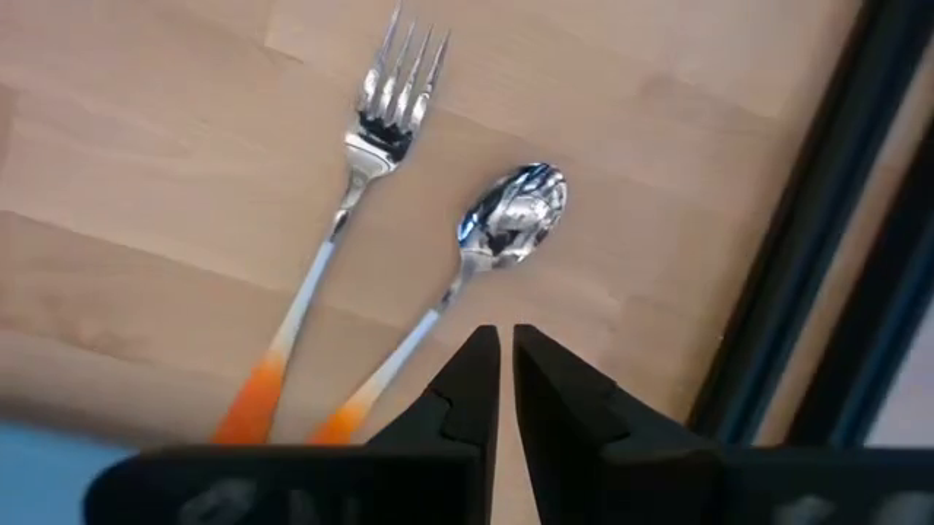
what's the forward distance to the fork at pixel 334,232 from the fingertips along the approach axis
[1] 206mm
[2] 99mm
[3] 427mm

2

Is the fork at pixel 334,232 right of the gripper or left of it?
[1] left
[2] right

1

